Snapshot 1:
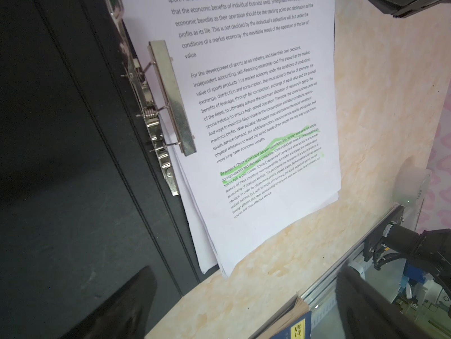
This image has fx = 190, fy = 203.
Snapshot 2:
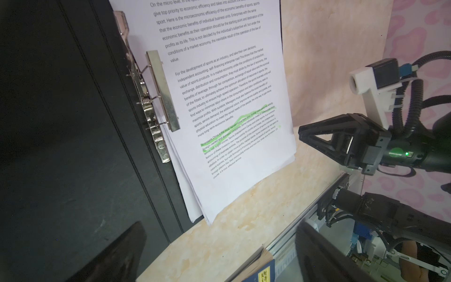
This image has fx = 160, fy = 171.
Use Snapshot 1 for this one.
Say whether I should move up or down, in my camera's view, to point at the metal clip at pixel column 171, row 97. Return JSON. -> {"answer": "up"}
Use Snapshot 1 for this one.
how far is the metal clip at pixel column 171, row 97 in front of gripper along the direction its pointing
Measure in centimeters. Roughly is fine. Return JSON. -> {"answer_cm": 7}
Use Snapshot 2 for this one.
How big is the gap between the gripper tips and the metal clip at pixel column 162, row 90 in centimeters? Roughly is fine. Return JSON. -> {"answer_cm": 12}
